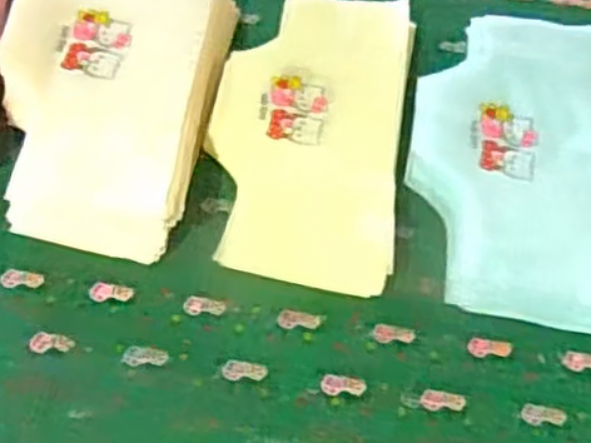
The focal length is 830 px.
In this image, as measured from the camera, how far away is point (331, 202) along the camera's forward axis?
72.9cm

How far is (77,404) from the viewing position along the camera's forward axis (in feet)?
2.01

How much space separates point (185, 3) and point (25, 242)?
0.28 m

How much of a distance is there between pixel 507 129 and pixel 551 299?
178 millimetres

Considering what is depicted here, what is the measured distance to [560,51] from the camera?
848 mm

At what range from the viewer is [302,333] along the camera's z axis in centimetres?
67.2

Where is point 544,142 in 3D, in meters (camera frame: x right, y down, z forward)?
(0.228, -0.075, 0.784)

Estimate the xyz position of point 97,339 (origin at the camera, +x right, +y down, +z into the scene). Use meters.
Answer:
(-0.156, 0.092, 0.644)

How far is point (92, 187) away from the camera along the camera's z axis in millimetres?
670

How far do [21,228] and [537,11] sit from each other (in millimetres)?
622

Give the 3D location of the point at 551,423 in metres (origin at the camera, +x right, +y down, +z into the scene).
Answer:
(0.193, 0.153, 0.660)

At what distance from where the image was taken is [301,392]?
2.111 ft

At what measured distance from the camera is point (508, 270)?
697 millimetres

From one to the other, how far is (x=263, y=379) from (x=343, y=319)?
8.5 cm

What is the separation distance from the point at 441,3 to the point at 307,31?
0.663 feet

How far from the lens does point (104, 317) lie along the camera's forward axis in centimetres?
65.5

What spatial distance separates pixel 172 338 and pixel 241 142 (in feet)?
0.64

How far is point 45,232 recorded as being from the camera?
67.0cm
